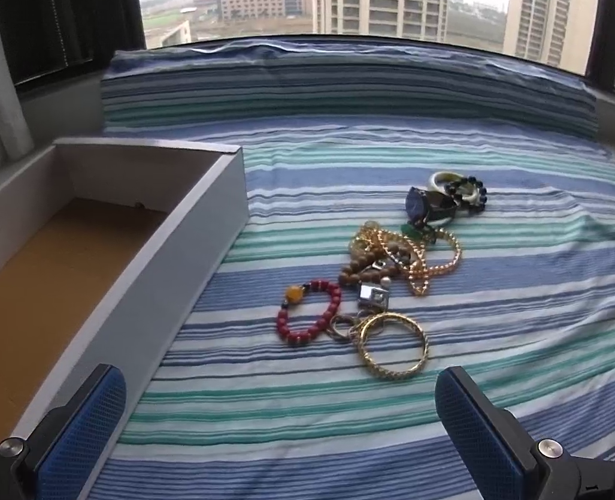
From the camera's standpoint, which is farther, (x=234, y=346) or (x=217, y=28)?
(x=217, y=28)

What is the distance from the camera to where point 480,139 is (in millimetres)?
656

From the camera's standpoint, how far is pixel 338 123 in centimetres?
67.9

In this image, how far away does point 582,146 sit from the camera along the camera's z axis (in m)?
0.704

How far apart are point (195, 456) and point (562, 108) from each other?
1019 mm

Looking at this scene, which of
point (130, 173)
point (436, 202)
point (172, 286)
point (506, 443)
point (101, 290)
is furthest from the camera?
point (436, 202)

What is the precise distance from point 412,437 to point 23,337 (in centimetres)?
40.5

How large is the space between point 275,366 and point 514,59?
0.954 m

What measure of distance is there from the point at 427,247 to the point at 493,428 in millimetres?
369

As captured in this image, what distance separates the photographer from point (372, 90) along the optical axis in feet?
2.302

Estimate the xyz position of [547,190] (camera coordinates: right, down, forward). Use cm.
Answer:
(41.3, -10.4, 53.3)

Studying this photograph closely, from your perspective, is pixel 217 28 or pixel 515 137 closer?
pixel 515 137

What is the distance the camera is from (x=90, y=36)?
676 millimetres

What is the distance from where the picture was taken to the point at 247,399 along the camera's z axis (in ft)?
0.943

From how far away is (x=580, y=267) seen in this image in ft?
1.334

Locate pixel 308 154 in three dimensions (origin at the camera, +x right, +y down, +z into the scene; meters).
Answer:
(0.003, -0.153, 0.584)

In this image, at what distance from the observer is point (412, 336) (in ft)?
1.105

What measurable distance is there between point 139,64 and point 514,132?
32.58 inches

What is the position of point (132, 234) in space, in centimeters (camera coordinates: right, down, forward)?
(-22.2, -2.2, 43.5)

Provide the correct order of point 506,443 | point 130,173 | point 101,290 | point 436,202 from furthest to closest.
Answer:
point 436,202 > point 130,173 > point 101,290 > point 506,443

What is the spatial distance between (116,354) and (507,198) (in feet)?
1.815

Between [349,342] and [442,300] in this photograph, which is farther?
[442,300]

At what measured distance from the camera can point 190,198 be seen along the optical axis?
1.069 feet
